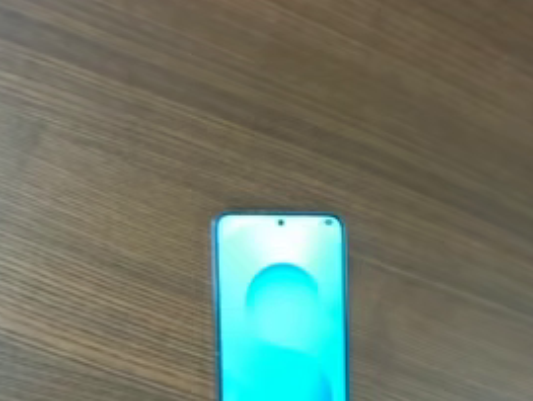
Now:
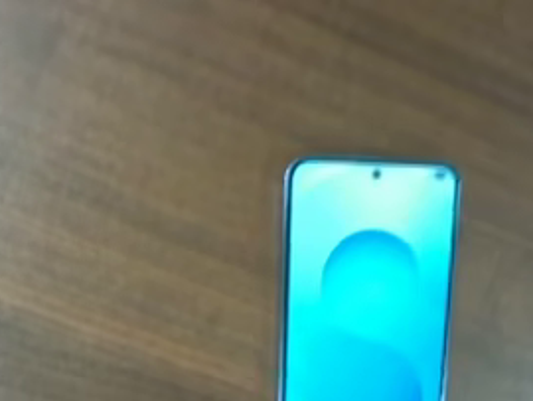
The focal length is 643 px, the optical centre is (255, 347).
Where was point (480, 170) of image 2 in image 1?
[361, 218]
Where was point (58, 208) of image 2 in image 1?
[41, 254]
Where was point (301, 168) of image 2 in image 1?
[223, 219]
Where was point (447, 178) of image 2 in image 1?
[334, 224]
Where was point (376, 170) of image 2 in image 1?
[280, 219]
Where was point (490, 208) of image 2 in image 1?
[372, 247]
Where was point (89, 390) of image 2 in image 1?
[67, 394]
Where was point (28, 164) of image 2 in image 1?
[19, 222]
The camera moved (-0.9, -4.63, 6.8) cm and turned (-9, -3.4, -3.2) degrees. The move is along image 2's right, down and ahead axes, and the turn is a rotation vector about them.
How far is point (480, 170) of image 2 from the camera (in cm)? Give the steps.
In image 1: (361, 218)
Lens distortion: small
Without the rotation = (361, 218) rotated by (9, 3.4, 3.2) degrees = (417, 114)
Disparity in x = 417 - 480 = -63 px
Pixels from centre = 417 - 255 = 162 px
Depth = (focal length × move right - pixels from centre × move ahead) / disparity = (643 × (-0.9) - 162 × 6.8) / (-63) = (-578.7 - 1101.6) / (-63) = -1680.3 / (-63) = 26.7 cm
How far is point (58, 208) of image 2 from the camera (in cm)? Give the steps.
In image 1: (41, 254)
Lens distortion: small
Without the rotation = (41, 254) rotated by (9, 3.4, 3.2) degrees = (84, 139)
Disparity in y = 139 - 208 = -69 px
Pixels from centre = 139 - 347 = -208 px
Depth = (focal length × move down - pixels from centre × move ahead) / disparity = (643 × (-4.63) - (-208) × 6.8) / (-69) = (-2977.09 - (-1414.4)) / (-69) = -1562.69 / (-69) = 22.6 cm
